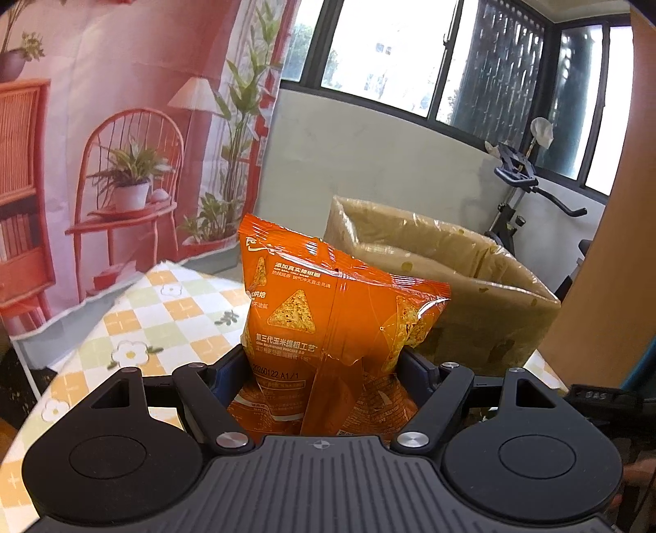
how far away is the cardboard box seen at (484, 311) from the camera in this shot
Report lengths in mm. 295 millimetres from the camera.
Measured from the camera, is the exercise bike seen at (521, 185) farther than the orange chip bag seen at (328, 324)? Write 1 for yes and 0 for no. 1
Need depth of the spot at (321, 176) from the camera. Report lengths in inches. Estimated at 63.1 inches.
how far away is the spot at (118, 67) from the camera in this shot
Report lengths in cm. Roughly 54.9 centimetres from the viewpoint.
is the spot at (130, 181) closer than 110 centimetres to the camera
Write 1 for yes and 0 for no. 1
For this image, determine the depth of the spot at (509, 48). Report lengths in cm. It's roughly 131.2 centimetres from the lens.
